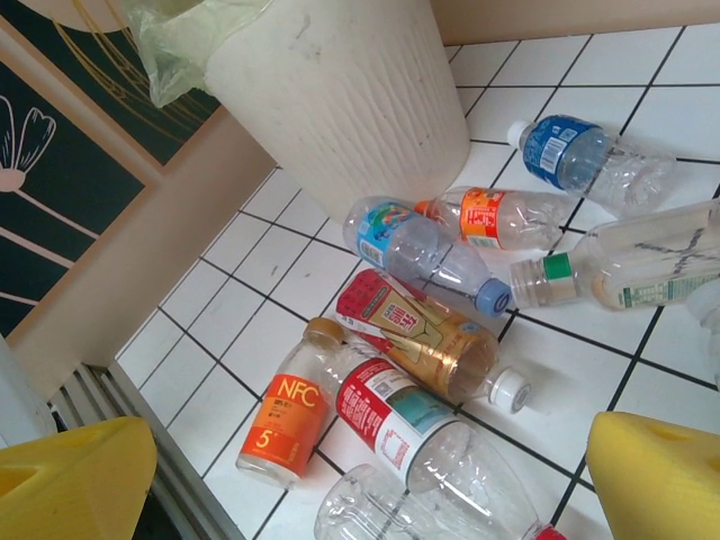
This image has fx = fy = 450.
**Question:** Need depth of the surface at (669, 81) from the camera.
**Answer:** 45.9 cm

**Question:** Based on this photo, what's the distance between the surface at (189, 290) and the surface at (303, 443)?
**Answer:** 38.3 cm

**Question:** Verify: the surface at (253, 264) has smaller depth from the camera than the surface at (303, 443). True or false?
**Answer:** false

**Question:** Could you tell me how far apart the surface at (253, 264) and the surface at (386, 485) really are?
**Answer:** 37.1 cm

